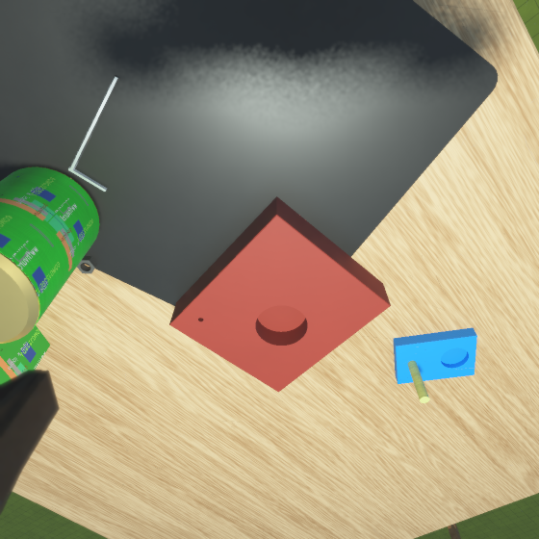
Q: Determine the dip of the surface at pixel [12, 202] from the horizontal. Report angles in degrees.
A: 90°
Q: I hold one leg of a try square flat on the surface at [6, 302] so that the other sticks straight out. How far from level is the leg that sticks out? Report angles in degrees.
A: 90°
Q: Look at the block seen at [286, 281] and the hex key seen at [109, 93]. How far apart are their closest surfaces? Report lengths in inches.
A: 3.8 inches
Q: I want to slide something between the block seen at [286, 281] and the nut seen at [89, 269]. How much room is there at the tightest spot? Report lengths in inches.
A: 2.8 inches
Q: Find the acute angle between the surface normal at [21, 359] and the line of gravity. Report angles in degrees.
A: 90°
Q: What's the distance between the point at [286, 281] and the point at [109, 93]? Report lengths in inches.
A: 6.9 inches
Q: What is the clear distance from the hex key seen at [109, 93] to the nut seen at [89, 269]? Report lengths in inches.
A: 2.4 inches
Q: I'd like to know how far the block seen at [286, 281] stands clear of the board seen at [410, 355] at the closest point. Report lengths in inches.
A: 2.1 inches
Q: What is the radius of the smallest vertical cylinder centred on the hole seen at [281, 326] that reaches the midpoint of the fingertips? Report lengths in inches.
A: 6.4 inches
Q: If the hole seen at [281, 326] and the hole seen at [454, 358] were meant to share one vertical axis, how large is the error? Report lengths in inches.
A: 6.5 inches
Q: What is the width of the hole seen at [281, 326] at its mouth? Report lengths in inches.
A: 1.6 inches
